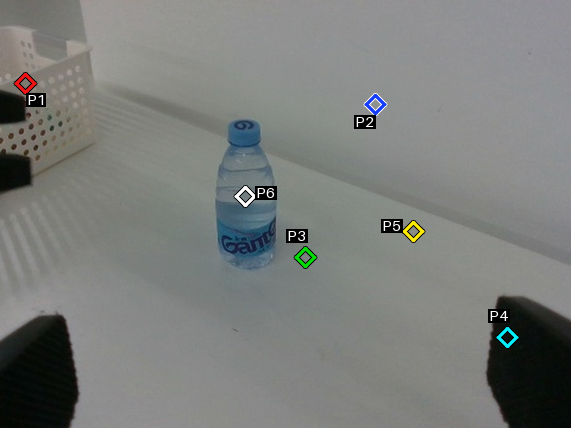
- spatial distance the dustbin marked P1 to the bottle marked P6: 35.0 centimetres
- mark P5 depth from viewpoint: 68.1 centimetres
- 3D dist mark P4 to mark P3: 51.6 centimetres
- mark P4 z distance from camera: 11.2 centimetres
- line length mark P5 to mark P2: 17.6 centimetres
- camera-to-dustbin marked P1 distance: 67.2 centimetres
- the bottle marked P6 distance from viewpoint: 54.7 centimetres
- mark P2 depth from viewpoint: 71.9 centimetres
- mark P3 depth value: 62.7 centimetres
